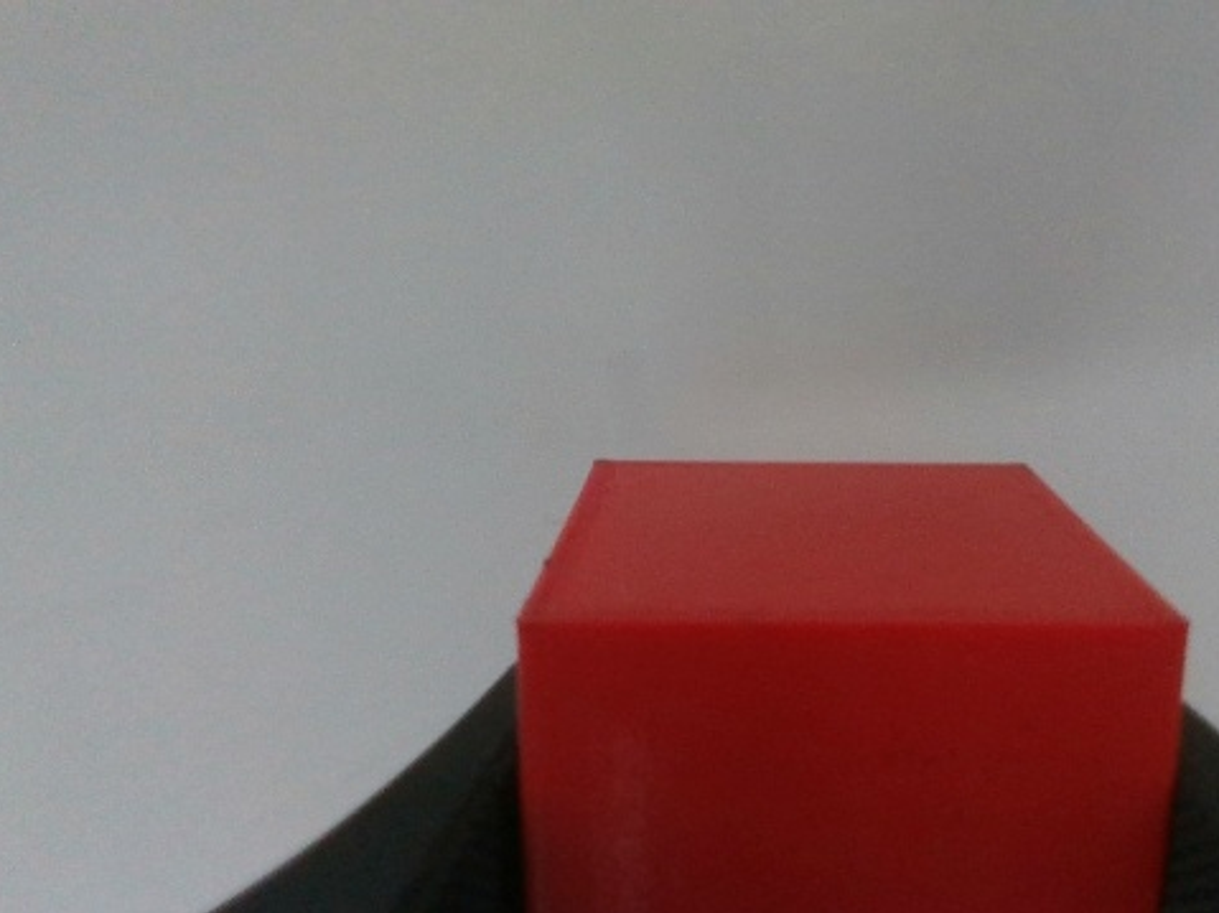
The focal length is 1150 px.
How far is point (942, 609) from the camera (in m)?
0.083
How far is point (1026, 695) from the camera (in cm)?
8.3
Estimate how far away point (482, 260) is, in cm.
16.4
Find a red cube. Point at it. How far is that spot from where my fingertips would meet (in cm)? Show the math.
Where the fingertips would meet: pixel (810, 773), depth ≈ 11.9 cm
Red cube: pixel (851, 672), depth ≈ 8.1 cm
Ahead = object depth - fingertip depth = 8.1 - 11.9 = -3.8 cm
Right of the fingertips ≈ 0.1 cm
Down from the fingertips ≈ -1.7 cm
Total distance = √(ahead² + right² + down²) = √((-3.8)² + 0.1² + (-1.7)²) = 4.2 cm
